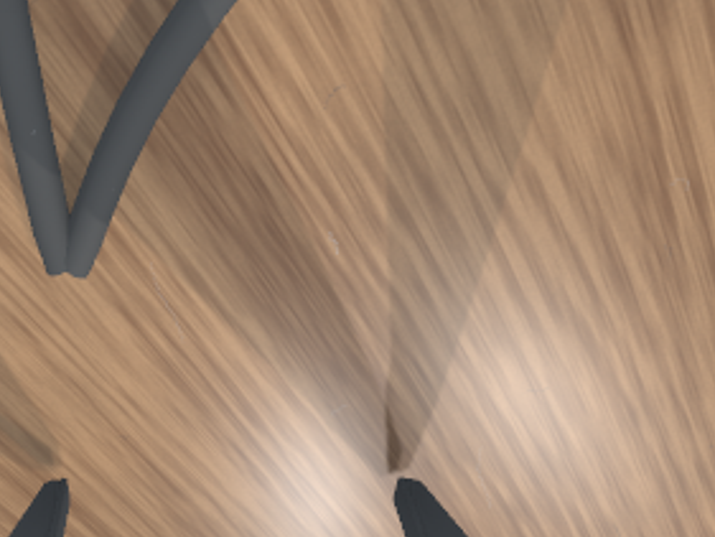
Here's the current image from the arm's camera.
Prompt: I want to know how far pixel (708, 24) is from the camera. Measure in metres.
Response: 0.119 m

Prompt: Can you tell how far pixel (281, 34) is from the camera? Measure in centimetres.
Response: 10.4 cm

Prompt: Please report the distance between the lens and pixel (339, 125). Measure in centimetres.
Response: 11.3 cm

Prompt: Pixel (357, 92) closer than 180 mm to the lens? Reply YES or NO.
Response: YES

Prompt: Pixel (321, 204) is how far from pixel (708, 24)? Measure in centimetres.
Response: 6.3 cm

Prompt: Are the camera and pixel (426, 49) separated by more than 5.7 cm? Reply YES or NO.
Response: YES

